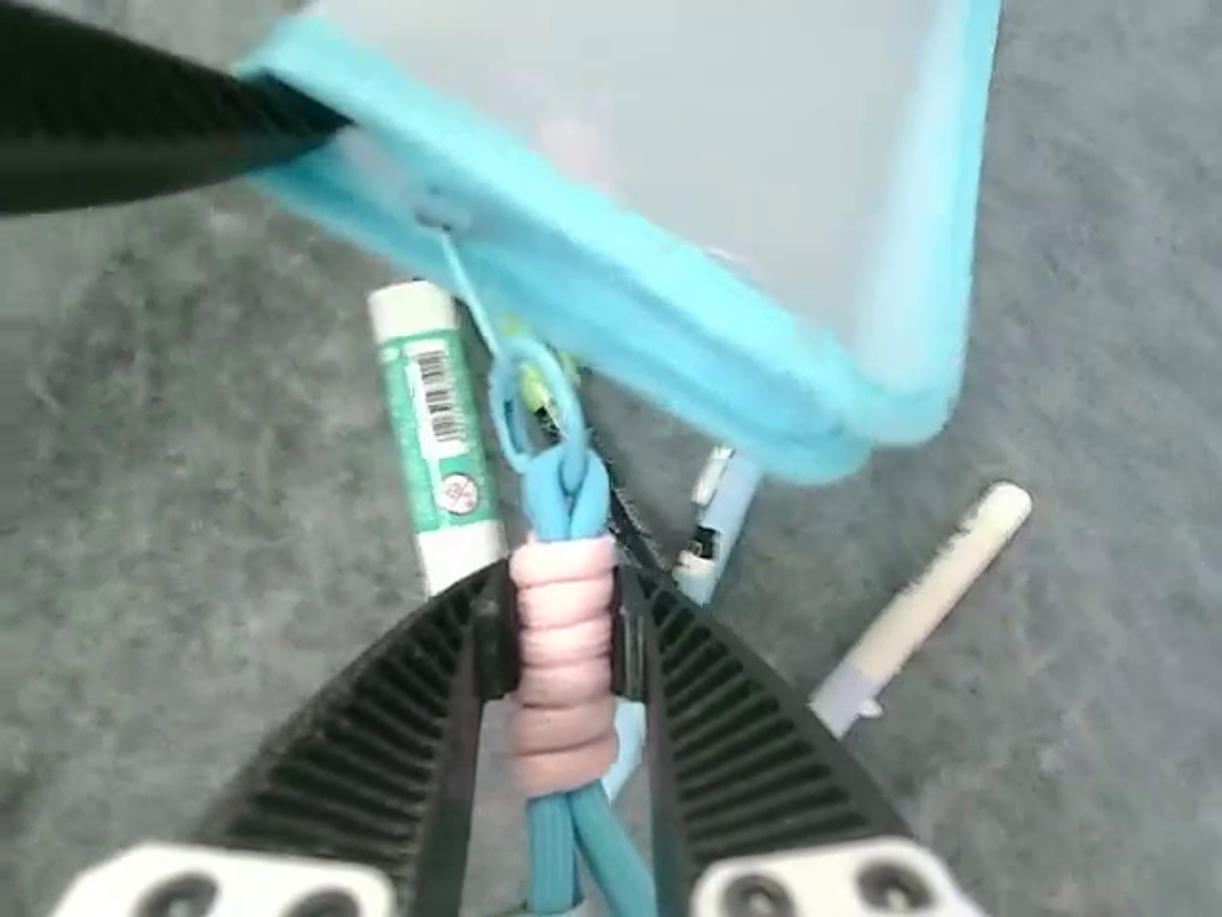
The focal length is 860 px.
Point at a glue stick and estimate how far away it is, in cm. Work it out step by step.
Pixel: (434, 430)
Opposite edges: (397, 443), (477, 427)
Apparent size = √((477 − 397)² + (443 − 427)²) = 82 px
True size ≈ 2.0 cm
Distance = focal length × true size ÷ apparent size = 860 × 2.0 ÷ 82 = 21.0 cm
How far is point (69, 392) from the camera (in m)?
0.203
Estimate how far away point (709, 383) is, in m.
0.158
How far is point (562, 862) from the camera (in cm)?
12.0
